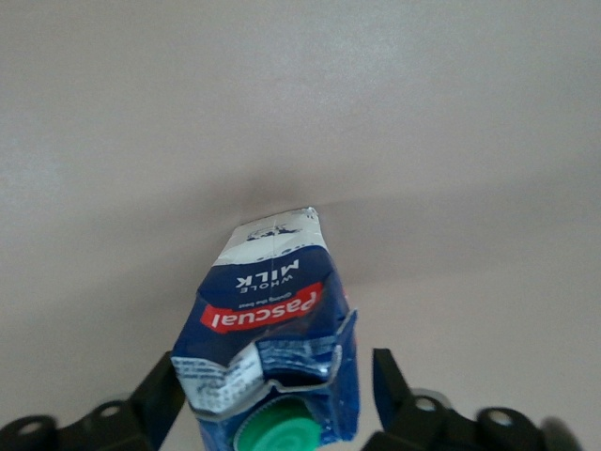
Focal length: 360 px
i need the depth for pixel 23,163
[inches] Round it. Write numbers in words.
Twelve inches.
Looking at this photo, is pixel 310,23 or pixel 181,395 farther from where the picture was taken?
Pixel 310,23.
how far is pixel 272,335 from pixel 452,79 in real life
[inches] Round it. Write numbers in words.
Ten inches.
Estimate the distance that separates pixel 310,23 and pixel 23,163. [inches] Round it. Write numbers in words.
Ten inches.
